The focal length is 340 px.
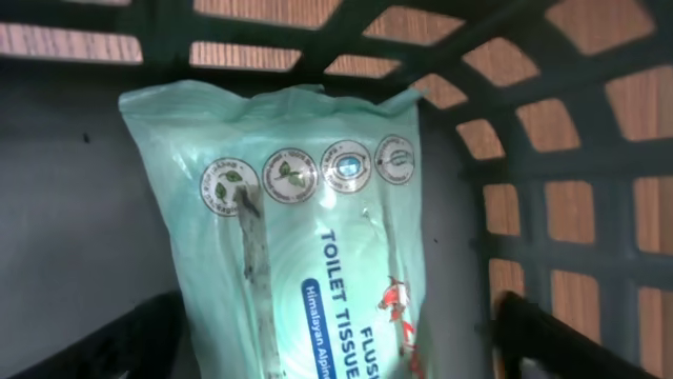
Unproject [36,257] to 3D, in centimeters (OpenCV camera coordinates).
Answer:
(-7.5, 1.7, 8.4)

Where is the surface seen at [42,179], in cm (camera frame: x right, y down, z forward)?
(-7.4, -0.3, 8.5)

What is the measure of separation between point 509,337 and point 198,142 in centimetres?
9.1

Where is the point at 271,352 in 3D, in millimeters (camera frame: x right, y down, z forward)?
(-17, 43, 89)

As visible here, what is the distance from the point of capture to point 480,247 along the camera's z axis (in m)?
0.133

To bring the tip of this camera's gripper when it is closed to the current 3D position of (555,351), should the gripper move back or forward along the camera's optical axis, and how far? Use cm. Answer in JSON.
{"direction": "back", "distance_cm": 2.7}

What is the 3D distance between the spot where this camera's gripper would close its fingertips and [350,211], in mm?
28

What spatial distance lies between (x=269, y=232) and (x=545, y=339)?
68 mm

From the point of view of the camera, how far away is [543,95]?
0.325ft

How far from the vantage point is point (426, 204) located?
0.429ft

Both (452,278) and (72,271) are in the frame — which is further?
(452,278)

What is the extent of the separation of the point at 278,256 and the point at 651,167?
0.320ft

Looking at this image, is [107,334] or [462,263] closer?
[107,334]

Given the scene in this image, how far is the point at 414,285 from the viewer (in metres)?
0.106

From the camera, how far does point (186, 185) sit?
86mm

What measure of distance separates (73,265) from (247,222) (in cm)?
4.7

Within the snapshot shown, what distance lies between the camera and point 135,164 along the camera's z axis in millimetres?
95

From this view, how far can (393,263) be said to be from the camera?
102 millimetres

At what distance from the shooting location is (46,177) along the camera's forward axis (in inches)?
3.36

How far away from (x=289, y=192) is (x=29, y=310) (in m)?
0.070

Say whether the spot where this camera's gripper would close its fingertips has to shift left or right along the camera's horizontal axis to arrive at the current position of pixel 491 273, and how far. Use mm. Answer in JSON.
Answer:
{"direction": "right", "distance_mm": 60}

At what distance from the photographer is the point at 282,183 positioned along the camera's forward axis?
0.090 metres

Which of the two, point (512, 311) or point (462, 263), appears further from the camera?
point (462, 263)

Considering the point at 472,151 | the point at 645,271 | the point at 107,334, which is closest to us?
the point at 107,334

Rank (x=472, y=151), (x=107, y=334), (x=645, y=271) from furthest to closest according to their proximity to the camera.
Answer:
(x=472, y=151)
(x=645, y=271)
(x=107, y=334)

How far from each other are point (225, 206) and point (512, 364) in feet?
0.267

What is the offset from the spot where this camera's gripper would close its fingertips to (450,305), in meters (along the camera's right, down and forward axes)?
(0.045, 0.012, 0.038)
